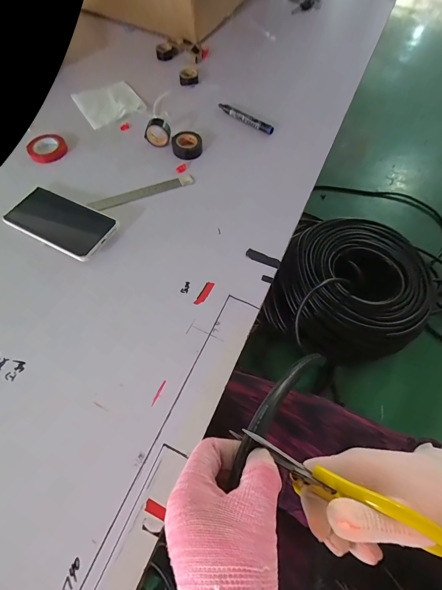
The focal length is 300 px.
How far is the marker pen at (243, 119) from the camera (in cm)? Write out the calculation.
Edges: (218, 105), (273, 131)
True size across the view: about 11.6 cm
Size in pixels = sqrt((273 - 218)^2 + (131 - 105)^2) = 61 px
Depth = focal length * true size / size in pixels = 300 * 11.6 / 61 = 57.0 cm
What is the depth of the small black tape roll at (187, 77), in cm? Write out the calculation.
Edges: (179, 76), (198, 76)
True size across the view: about 4.0 cm
Size in pixels = 198 - 179 = 19 px
Depth = focal length * true size / size in pixels = 300 * 4.0 / 19 = 63.2 cm
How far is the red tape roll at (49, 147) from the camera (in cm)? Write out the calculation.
Edges: (26, 149), (67, 149)
True size across the view: about 7.2 cm
Size in pixels = 67 - 26 = 41 px
Depth = focal length * true size / size in pixels = 300 * 7.2 / 41 = 52.7 cm
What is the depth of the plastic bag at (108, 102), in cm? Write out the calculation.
Edges: (81, 113), (135, 92)
True size across the view: about 11.3 cm
Size in pixels = sqrt((135 - 81)^2 + (113 - 92)^2) = 58 px
Depth = focal length * true size / size in pixels = 300 * 11.3 / 58 = 58.4 cm
